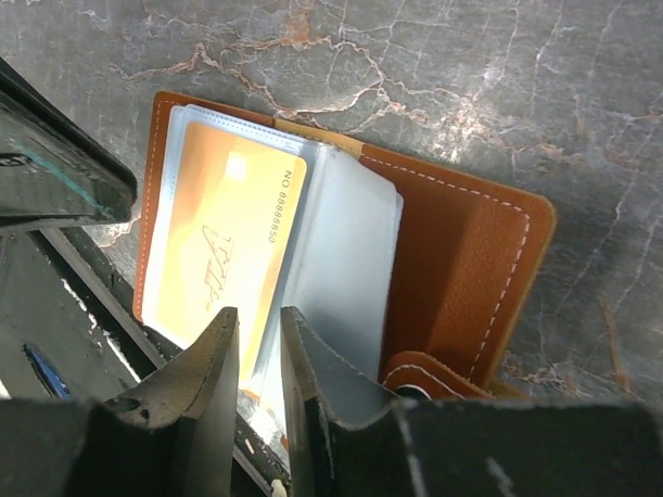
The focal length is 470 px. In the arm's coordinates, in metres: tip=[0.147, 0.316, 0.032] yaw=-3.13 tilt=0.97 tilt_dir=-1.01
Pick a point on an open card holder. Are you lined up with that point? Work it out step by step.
Open card holder: pixel (457, 260)
Going straight down, the gripper lands at: (277, 311)
Offset right in the picture ~ 0.054 m
Offset up in the picture ~ 0.019 m
Picture right, in the arm's axes = (cos(yaw), sin(yaw)) = (cos(-3.13), sin(-3.13)) = (-1.000, -0.012)
Picture up, in the arm's axes = (-sin(yaw), cos(yaw)) = (0.012, -1.000)
Move = offset right * picture right + offset up * picture up = 0.054 * (-1.000, -0.012) + 0.019 * (0.012, -1.000) = (-0.054, -0.020) m
Goal = tip + move = (0.147, 0.316) + (-0.054, -0.020) = (0.093, 0.296) m
Length of the move = sqrt((-0.054)**2 + (-0.020)**2) = 0.058 m
Lined up (within 0.02 m)? 0.058 >= 0.02, so no
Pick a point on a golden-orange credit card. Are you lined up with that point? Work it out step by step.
Golden-orange credit card: pixel (224, 255)
Going straight down, the gripper lands at: (277, 311)
Offset right in the picture ~ -0.024 m
Offset up in the picture ~ 0.017 m
Picture right, in the arm's axes = (cos(yaw), sin(yaw)) = (cos(-3.13), sin(-3.13)) = (-1.000, -0.012)
Picture up, in the arm's axes = (-sin(yaw), cos(yaw)) = (0.012, -1.000)
Move = offset right * picture right + offset up * picture up = -0.024 * (-1.000, -0.012) + 0.017 * (0.012, -1.000) = (0.024, -0.017) m
Goal = tip + move = (0.147, 0.316) + (0.024, -0.017) = (0.171, 0.299) m
Length of the move = sqrt(0.024**2 + (-0.017)**2) = 0.029 m
Lined up (within 0.02 m)? 0.029 >= 0.02, so no
